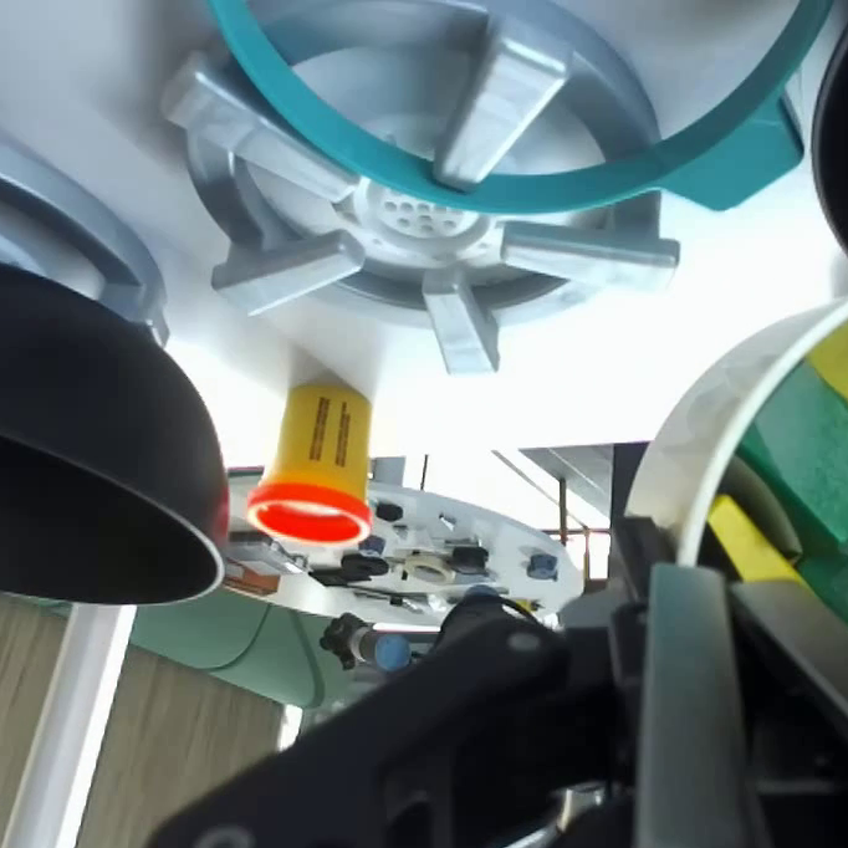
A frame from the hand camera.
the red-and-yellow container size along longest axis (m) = 0.07
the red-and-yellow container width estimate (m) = 0.04
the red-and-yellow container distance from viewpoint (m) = 0.36
